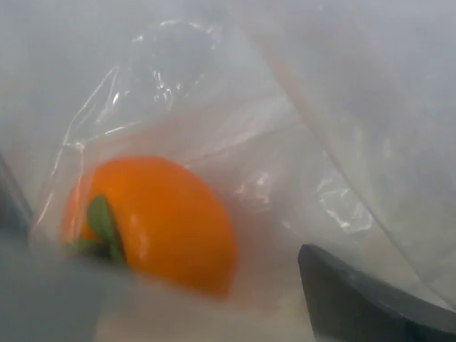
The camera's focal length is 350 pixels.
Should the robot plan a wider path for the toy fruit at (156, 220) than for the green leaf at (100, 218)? yes
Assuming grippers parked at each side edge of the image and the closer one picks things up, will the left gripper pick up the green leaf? yes
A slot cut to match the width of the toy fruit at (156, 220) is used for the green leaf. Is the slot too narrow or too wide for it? too wide
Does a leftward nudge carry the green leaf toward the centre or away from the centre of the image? away from the centre
